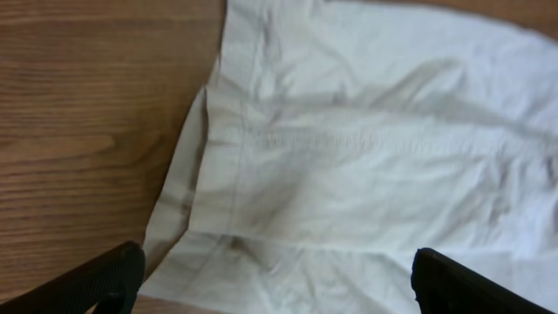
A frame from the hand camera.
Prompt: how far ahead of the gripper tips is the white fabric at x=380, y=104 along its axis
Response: The white fabric at x=380, y=104: 181 millimetres.

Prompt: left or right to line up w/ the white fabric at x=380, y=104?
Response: Right, judging by the image.

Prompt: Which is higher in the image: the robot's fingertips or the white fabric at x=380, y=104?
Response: The white fabric at x=380, y=104 is higher in the image.

